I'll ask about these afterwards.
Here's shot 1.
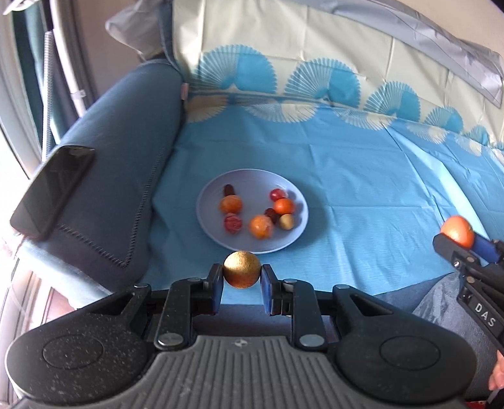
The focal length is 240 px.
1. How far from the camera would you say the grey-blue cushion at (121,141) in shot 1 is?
35.8 centimeters
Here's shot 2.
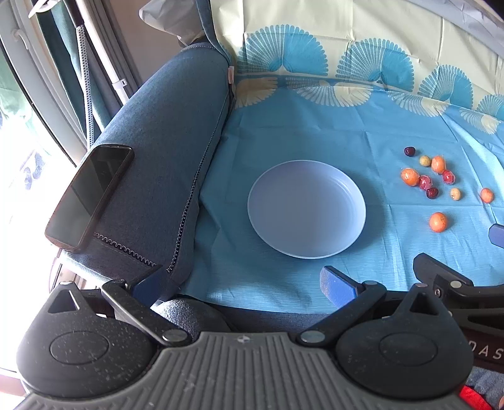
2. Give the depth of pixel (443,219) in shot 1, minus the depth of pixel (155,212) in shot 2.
15.6 centimeters
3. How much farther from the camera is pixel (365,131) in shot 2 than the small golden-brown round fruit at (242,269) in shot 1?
35.9 centimeters
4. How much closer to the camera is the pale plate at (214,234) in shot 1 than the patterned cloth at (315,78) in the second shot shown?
20.6 centimeters
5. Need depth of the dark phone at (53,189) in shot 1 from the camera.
23.5 centimeters
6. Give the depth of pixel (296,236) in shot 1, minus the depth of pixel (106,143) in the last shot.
7.6 centimeters
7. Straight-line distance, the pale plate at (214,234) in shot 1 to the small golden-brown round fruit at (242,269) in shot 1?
26.0 centimeters
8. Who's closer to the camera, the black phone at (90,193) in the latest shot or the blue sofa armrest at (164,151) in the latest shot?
the black phone
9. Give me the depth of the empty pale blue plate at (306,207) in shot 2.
38.9 centimeters
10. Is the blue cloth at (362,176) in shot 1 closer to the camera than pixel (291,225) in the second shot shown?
nope
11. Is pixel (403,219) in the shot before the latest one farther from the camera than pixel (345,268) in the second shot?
yep
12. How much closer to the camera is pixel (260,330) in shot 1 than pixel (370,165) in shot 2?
13.6 centimeters
